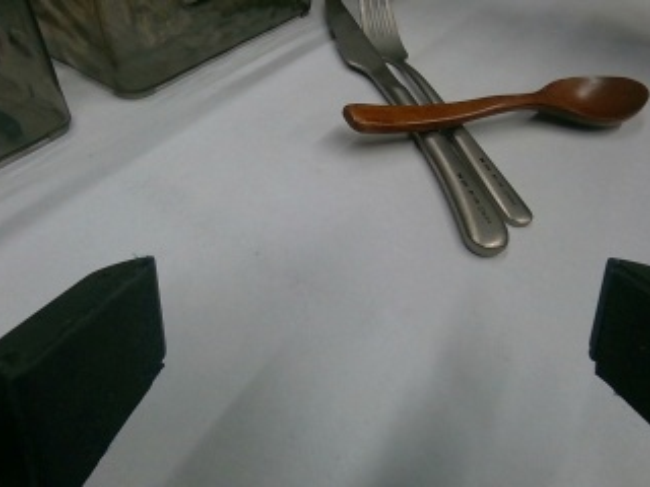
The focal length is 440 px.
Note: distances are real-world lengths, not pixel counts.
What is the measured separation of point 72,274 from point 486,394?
0.443 ft

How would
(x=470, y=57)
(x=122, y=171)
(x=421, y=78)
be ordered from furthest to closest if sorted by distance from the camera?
(x=470, y=57), (x=421, y=78), (x=122, y=171)

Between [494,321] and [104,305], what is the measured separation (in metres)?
0.124

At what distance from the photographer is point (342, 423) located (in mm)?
122

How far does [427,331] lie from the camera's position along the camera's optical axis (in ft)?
0.472

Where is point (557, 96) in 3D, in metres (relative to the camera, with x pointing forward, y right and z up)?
(0.227, 0.122, 0.077)

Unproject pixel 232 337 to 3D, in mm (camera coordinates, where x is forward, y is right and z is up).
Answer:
(135, -28, -29)

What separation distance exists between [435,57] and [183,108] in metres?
0.157

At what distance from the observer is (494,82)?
0.260m

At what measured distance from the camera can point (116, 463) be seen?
110 millimetres

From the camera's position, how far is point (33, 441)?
0.054 m

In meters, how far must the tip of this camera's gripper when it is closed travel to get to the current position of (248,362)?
0.048

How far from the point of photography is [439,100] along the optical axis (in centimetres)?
23.0

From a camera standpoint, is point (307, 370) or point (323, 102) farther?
point (323, 102)

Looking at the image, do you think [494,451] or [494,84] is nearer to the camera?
[494,451]

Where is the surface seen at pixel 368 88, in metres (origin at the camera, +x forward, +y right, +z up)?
(0.236, 0.024, 0.084)

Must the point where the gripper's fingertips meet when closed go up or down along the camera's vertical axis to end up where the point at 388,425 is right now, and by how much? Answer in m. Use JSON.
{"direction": "down", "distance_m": 0.044}

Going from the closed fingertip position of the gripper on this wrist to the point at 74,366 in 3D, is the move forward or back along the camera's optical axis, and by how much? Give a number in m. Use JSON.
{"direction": "back", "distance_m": 0.052}

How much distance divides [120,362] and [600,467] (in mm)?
129

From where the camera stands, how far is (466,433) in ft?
0.406

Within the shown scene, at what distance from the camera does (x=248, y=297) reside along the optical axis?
14.5cm

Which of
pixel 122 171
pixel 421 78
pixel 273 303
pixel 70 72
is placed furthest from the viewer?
pixel 421 78

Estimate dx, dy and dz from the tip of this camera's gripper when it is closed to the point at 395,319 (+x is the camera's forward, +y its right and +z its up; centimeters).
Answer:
(3.2, 1.0, -1.8)

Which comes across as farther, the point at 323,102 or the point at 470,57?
the point at 470,57

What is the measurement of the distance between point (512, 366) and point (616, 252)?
81 millimetres

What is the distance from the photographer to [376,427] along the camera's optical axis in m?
0.122

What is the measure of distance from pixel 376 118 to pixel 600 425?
0.457 ft
